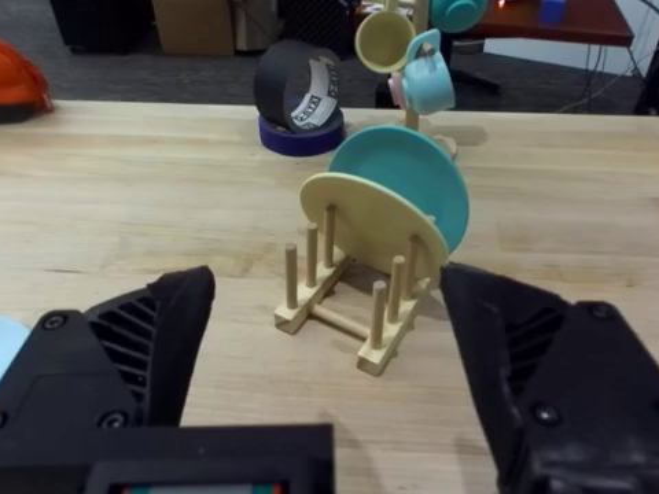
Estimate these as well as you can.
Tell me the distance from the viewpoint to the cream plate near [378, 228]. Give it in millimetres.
approximately 342 mm
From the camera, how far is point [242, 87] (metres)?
approximately 2.779 m
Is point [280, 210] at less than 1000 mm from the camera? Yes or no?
yes
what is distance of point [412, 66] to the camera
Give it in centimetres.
approximately 46.0 cm
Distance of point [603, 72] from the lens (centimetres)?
approximately 281.1 cm
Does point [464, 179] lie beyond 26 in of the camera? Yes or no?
no
